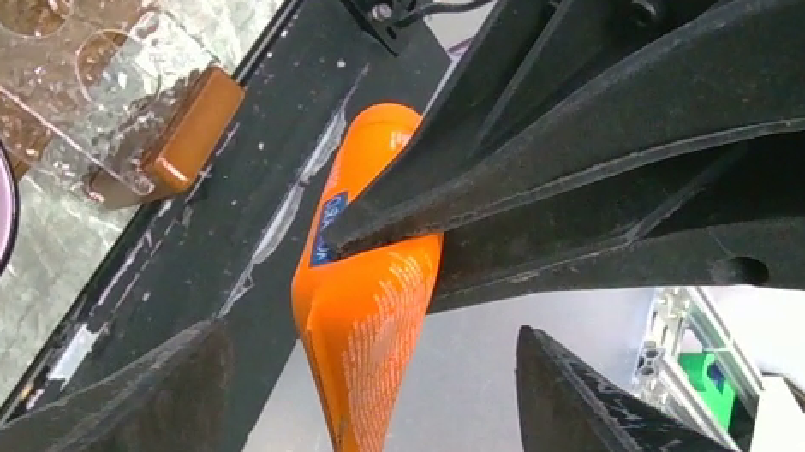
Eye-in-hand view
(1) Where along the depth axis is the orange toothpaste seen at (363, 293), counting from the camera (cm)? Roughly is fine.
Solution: 12 cm.
